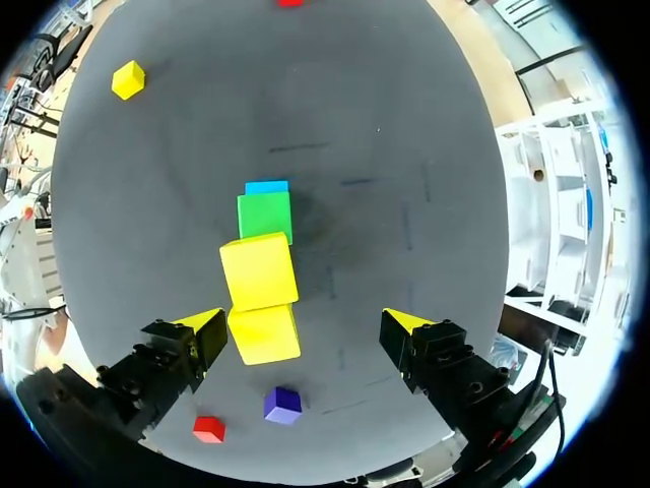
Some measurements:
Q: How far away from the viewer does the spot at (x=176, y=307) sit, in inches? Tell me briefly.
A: Looks like 6.6 inches.
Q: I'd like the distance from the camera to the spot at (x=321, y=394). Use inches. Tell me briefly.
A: About 7.8 inches.
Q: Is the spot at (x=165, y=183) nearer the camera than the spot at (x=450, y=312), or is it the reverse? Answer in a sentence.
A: The spot at (x=165, y=183) is in front.
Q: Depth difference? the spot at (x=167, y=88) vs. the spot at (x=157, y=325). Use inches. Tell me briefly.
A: by 3.2 inches
